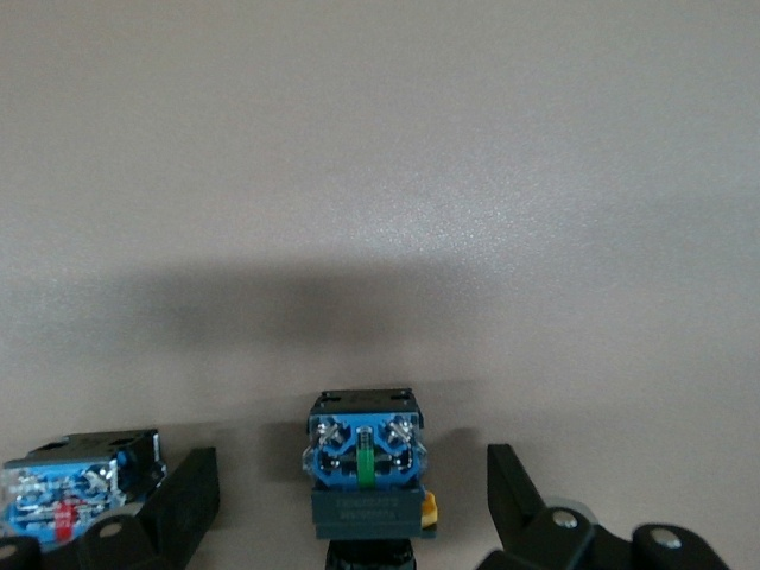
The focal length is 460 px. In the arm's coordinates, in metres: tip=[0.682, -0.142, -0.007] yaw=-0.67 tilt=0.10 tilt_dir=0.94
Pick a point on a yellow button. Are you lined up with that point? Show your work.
Yellow button: pixel (429, 511)
Where the gripper would land: (352, 454)
Offset right in the image: about 0.025 m
Offset up in the image: about -0.012 m
Image right, in the arm's axes = (cos(yaw), sin(yaw)) = (cos(-0.67), sin(-0.67)) = (0.784, -0.621)
Image up, in the arm's axes = (-sin(yaw), cos(yaw)) = (0.621, 0.784)
Move = offset right * image right + offset up * image up = 0.025 * (0.784, -0.621) + (-0.012) * (0.621, 0.784) = (0.012, -0.025) m
Target = tip + move = (0.682, -0.142) + (0.012, -0.025) = (0.694, -0.167) m
Distance to move = sqrt(0.012^2 + (-0.025)^2) = 0.028 m
Lined up (within 0.02 m)? 0.028 >= 0.02, so no
